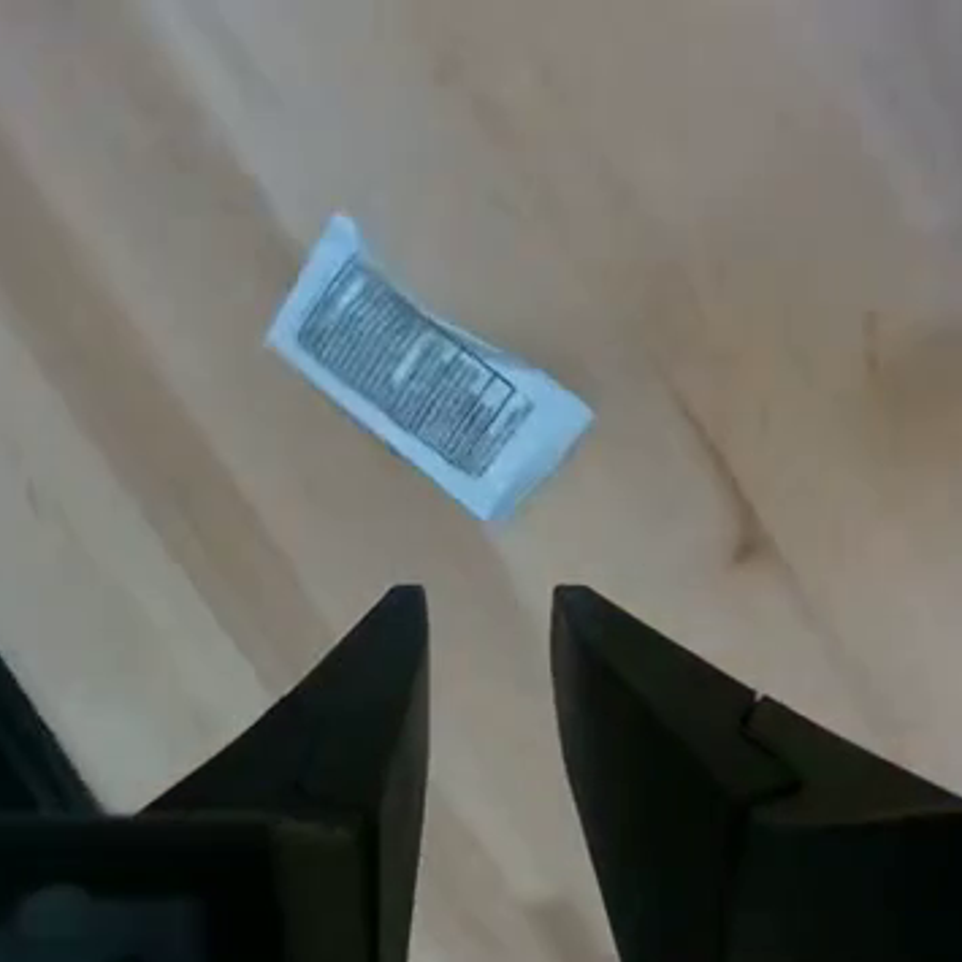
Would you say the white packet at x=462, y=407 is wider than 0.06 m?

nope

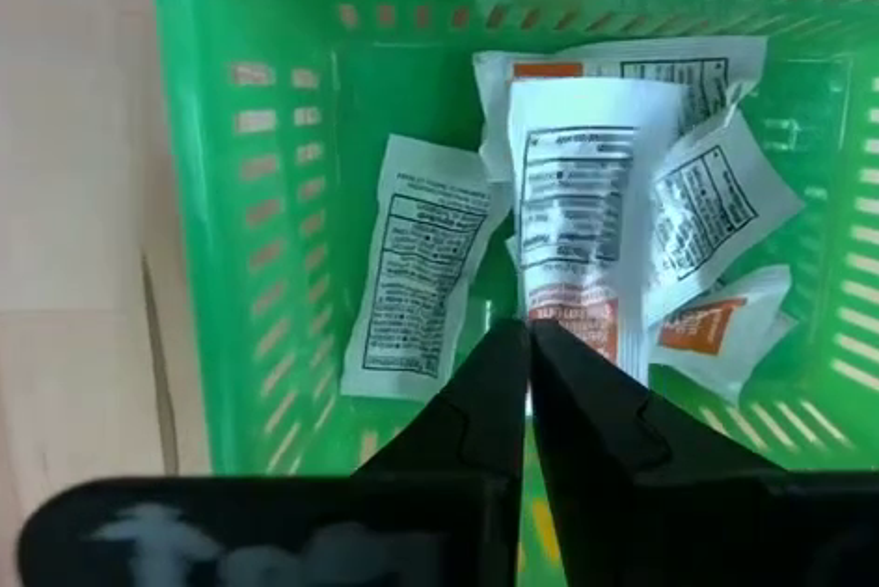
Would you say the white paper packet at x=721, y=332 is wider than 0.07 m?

nope

